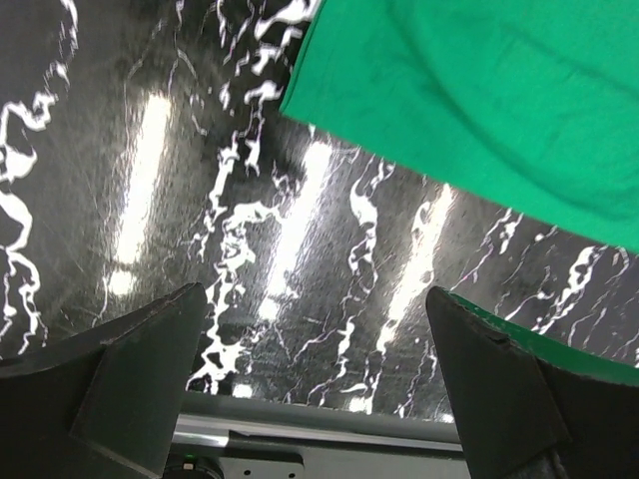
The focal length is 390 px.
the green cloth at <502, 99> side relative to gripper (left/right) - Right.
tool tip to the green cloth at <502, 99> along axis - 17 cm.
